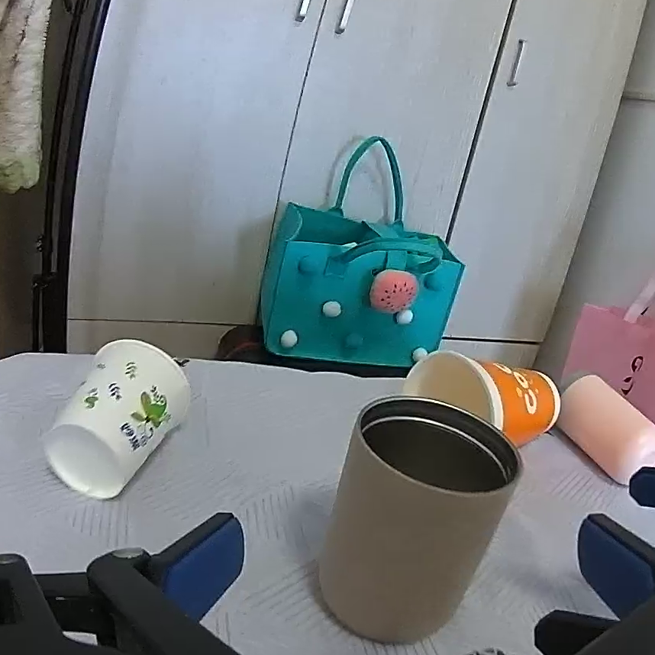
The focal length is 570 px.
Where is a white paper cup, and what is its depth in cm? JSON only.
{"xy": [132, 396], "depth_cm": 28.9}
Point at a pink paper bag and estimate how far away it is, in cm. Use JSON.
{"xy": [646, 359], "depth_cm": 97.8}
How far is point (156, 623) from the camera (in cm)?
7.1
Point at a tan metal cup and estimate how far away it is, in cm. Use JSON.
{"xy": [382, 589], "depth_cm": 23.6}
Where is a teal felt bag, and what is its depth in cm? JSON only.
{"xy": [349, 289], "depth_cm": 82.4}
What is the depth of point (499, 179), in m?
1.067
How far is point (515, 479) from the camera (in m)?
0.230
